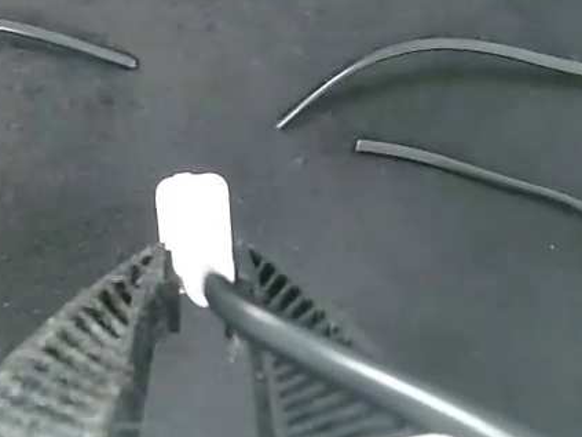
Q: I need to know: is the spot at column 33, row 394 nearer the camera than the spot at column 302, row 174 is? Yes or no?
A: yes
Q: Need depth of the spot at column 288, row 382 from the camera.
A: 3.7 in
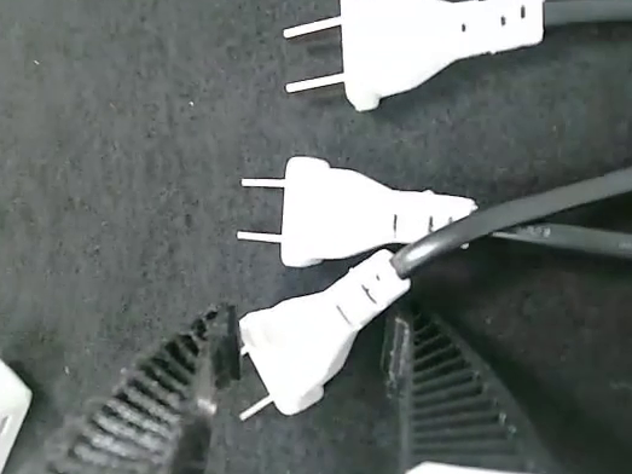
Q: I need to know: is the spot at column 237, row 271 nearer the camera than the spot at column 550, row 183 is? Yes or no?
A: no
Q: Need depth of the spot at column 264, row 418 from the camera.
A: 5.3 in
